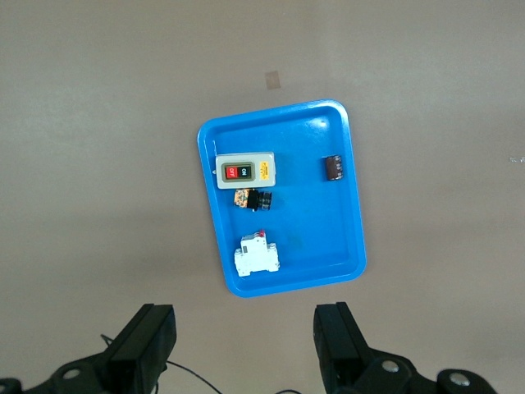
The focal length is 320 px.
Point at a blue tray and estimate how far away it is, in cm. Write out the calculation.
Position in the image: (312, 222)
Edge pixels: (269, 109), (299, 288)
Span in the image = sqrt((299 - 269)^2 + (288 - 109)^2) = 181 px
Real span ≈ 33.2 cm
Distance = focal length * real span / span in the image = 320 * 33.2 / 181 = 58.7 cm
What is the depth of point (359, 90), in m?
0.569
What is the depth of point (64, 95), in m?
0.567
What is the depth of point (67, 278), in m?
0.625
